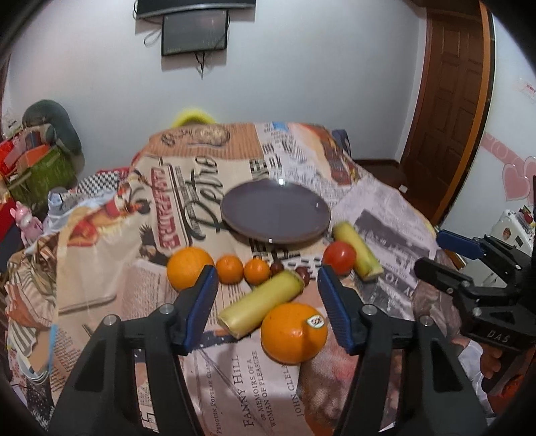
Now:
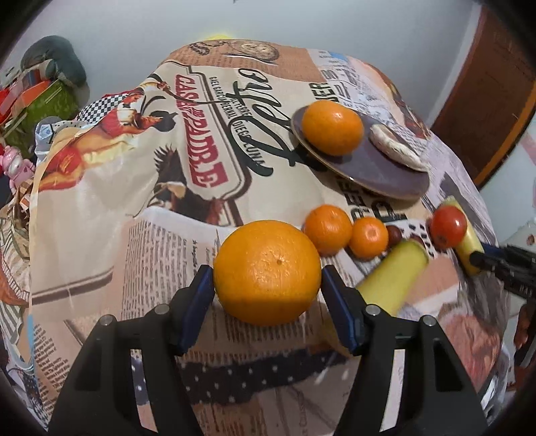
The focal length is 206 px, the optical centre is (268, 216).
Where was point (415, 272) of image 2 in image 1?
[284, 288]
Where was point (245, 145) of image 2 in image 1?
[191, 221]
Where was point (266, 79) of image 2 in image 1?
[215, 164]
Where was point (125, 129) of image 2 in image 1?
[120, 213]
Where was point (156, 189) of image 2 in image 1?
[140, 250]
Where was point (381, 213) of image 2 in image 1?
[278, 254]
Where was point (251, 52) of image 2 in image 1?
[207, 138]
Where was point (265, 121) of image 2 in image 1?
[207, 202]
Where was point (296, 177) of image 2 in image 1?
[219, 239]
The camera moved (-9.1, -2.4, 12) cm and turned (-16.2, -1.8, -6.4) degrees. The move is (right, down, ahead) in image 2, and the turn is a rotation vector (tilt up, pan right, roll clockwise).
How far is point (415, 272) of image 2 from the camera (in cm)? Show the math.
Match in image 1: (284, 288)
Lens distortion: too large to triangulate
Depth ~ 12.3 cm
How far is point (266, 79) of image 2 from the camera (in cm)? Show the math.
Match in image 1: (215, 164)
Lens distortion: too large to triangulate
Depth ~ 32.0 cm
